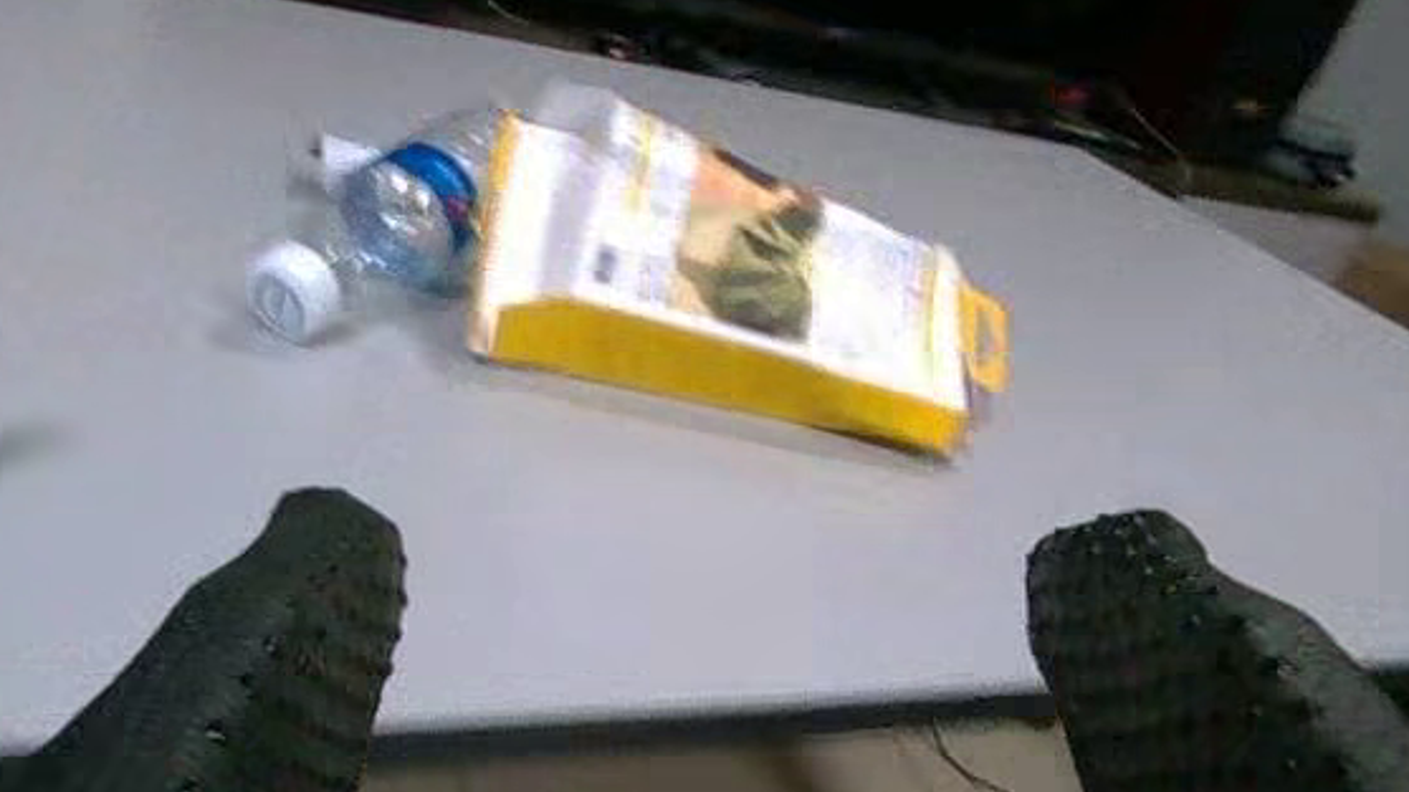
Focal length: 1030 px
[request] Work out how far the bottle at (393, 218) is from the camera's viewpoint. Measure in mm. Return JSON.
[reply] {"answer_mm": 376}
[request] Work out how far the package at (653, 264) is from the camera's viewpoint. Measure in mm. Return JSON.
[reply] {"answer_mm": 361}
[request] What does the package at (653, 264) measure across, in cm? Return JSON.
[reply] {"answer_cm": 8.9}
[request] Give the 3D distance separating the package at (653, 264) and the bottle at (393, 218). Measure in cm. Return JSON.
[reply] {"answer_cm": 9.8}
